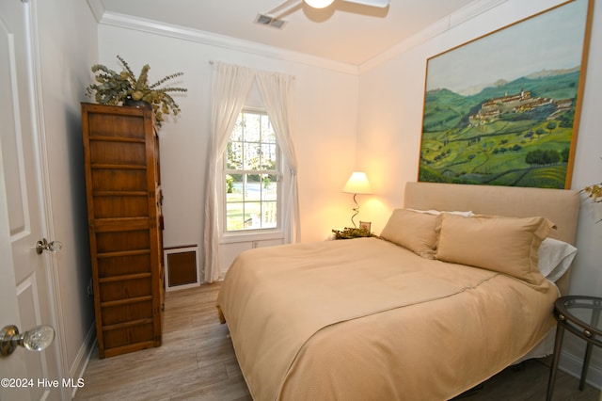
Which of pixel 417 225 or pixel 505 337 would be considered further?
pixel 417 225

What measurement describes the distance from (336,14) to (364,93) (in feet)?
4.45

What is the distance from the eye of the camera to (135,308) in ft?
6.44

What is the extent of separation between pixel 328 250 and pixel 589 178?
1923mm

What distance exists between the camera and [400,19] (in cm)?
263

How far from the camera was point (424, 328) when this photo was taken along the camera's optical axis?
122 centimetres

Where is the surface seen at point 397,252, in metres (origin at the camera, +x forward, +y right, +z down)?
(2.24, 0.85, 0.46)

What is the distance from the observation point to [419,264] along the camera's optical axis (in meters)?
1.95

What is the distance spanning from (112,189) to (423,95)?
313cm

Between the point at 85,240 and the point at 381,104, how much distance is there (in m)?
3.57

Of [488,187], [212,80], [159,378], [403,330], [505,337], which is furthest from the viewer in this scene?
[212,80]

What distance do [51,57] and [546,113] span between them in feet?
11.3

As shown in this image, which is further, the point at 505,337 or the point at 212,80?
the point at 212,80

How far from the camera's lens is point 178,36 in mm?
2879

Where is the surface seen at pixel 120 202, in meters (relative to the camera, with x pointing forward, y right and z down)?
(1.84, -1.31, 0.02)

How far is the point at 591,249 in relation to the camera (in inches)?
69.9

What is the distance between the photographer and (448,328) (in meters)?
1.26

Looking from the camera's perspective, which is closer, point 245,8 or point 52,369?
point 52,369

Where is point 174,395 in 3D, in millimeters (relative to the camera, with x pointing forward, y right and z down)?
(1591, -791, 1220)

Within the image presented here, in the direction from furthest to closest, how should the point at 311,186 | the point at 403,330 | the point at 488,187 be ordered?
the point at 311,186
the point at 488,187
the point at 403,330

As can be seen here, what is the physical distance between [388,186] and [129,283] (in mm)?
2960

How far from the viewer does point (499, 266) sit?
1746mm

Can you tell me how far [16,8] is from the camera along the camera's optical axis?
1.16m
